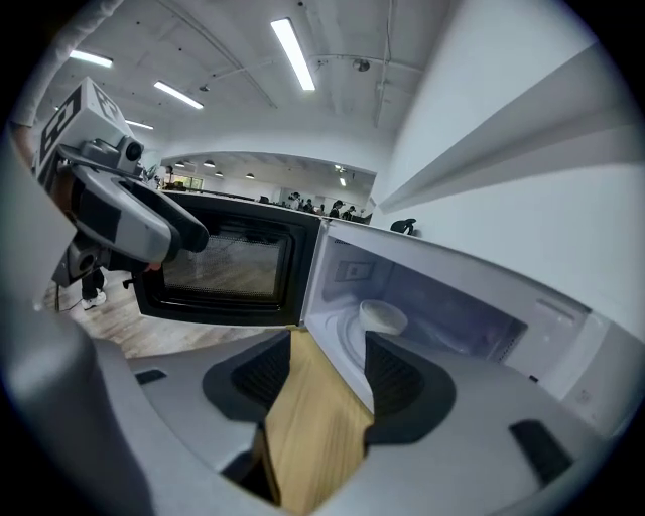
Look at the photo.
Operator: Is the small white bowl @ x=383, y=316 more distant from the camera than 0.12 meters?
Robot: Yes.
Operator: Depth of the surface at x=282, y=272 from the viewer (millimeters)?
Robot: 286 millimeters.
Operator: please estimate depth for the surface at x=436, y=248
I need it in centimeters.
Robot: 12 centimeters.
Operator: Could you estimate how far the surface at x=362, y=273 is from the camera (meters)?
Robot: 0.41 meters.
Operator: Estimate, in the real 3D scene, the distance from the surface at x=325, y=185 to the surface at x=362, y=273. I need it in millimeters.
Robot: 4101 millimeters.
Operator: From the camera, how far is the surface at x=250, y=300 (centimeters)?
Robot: 28 centimeters.
